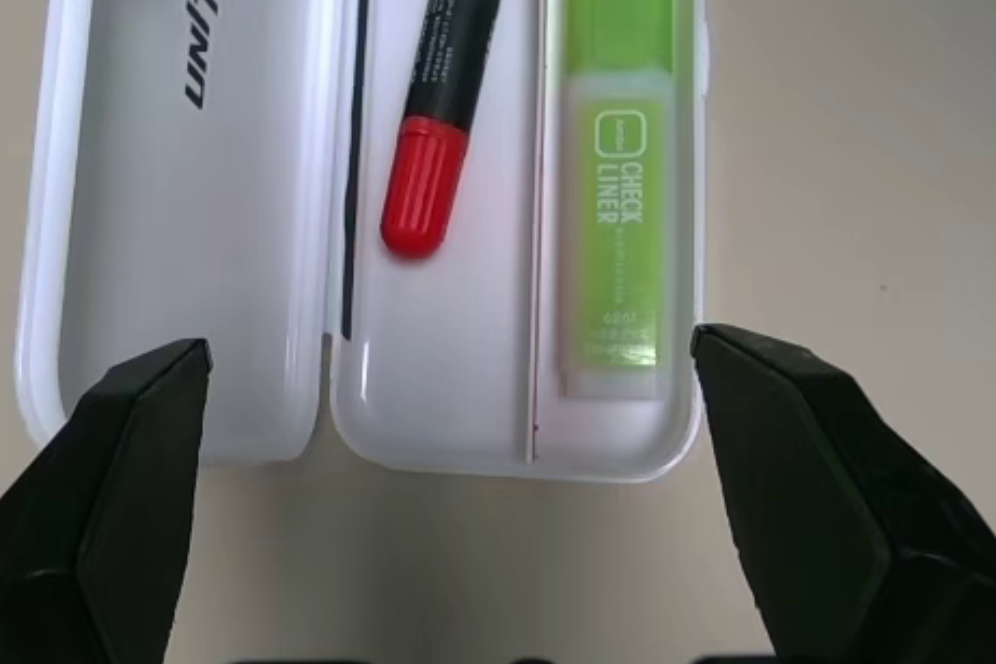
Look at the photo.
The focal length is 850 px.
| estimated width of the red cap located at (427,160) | 1.6 centimetres |
